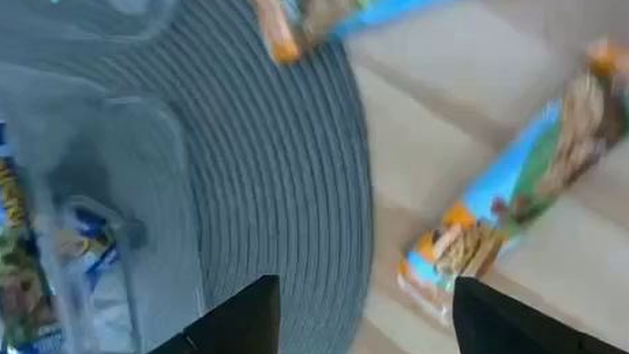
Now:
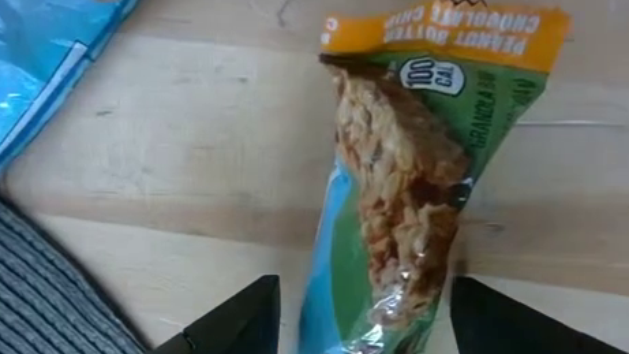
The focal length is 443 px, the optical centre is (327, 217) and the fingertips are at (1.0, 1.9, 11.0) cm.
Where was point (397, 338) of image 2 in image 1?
[539, 201]
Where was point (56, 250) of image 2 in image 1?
[352, 92]
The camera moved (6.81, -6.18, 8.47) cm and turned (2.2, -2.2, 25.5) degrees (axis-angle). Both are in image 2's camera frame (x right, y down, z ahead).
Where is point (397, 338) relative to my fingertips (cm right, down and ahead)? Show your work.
In image 1: (539, 201)
Lens distortion: small
Without the rotation = (539, 201) rotated by (-2.2, 2.2, -25.5) degrees = (534, 123)
Parallax in y = 123 - 338 = -215 px
Pixels from centre = 123 - 217 = -94 px
Depth = (focal length * move down - pixels from centre * move ahead) / parallax = (443 * (-6.18) - (-94) * 8.47) / (-215) = (-2737.74 - (-796.18)) / (-215) = -1941.56 / (-215) = 9.0 cm
Right of the camera = (x - centre x) * depth / focal length = (397 - 327) * 9.0 / 443 = 1.4 cm
Down from the camera = (y - centre y) * depth / focal length = (338 - 217) * 9.0 / 443 = 2.5 cm
From the fingertips = (right, down, depth) - fingertips = (1.4, 2.5, 9.0) - (1.0, 1.9, 11.0) = (0.4, 0.6, -2.0) cm
Between the fingers? yes
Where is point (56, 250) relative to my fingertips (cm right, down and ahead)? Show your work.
In image 1: (352, 92)
Lens distortion: small
Without the rotation = (352, 92) rotated by (-2.2, 2.2, -25.5) degrees = (316, 107)
Parallax in x = 316 - 56 = 260 px
Pixels from centre = 316 - 327 = -11 px
Depth = (focal length * move right - pixels from centre * move ahead) / parallax = (443 * 6.81 - (-11) * 8.47) / 260 = (3016.83 - (-93.17)) / 260 = 3110 / 260 = 12.0 cm
Right of the camera = (x - centre x) * depth / focal length = (56 - 327) * 12.0 / 443 = -7.3 cm
Down from the camera = (y - centre y) * depth / focal length = (250 - 217) * 12.0 / 443 = 0.9 cm
From the fingertips = (right, down, depth) - fingertips = (-7.3, 0.9, 12.0) - (1.0, 1.9, 11.0) = (-8.3, -1.0, 1.0) cm
Between the fingers? no
